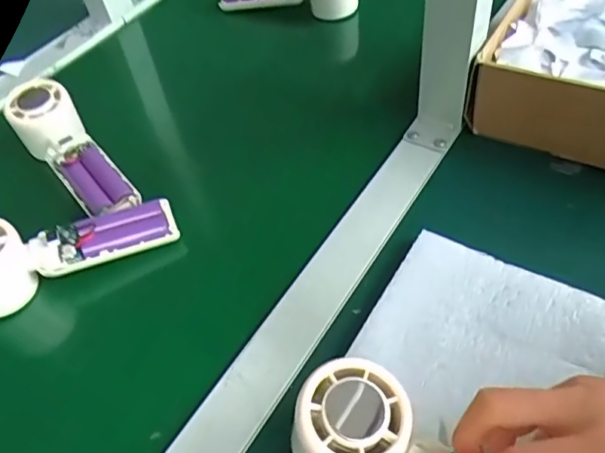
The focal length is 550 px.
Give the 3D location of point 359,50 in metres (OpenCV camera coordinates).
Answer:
(0.069, -0.216, 0.666)

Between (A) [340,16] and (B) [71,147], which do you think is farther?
(A) [340,16]

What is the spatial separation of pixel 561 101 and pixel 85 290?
0.393 meters

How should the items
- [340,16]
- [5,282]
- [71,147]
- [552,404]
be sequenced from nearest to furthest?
[552,404] → [5,282] → [71,147] → [340,16]

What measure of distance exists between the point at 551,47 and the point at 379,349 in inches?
11.10

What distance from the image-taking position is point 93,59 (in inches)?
27.18

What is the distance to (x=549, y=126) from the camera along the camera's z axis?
1.390ft

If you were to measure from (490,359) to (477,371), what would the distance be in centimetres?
1.2

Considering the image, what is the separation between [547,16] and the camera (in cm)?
46.3

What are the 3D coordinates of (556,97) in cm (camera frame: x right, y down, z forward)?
(18.6, -9.5, 40.1)

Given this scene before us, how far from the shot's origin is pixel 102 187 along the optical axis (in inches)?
18.11

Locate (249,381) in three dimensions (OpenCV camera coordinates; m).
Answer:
(-0.034, 0.099, 0.350)

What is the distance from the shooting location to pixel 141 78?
726 mm

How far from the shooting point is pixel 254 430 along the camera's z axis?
32.8 centimetres

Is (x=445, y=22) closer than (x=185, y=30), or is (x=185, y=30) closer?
(x=445, y=22)

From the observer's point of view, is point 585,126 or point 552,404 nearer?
point 552,404

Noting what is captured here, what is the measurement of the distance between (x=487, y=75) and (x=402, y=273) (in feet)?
0.570

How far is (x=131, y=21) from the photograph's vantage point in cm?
68.1

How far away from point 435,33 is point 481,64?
43 mm

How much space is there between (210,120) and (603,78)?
0.499m

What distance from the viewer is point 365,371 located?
279 millimetres

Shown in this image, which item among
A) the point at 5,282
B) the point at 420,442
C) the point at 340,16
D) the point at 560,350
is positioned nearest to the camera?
the point at 420,442

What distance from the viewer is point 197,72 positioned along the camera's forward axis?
716 mm
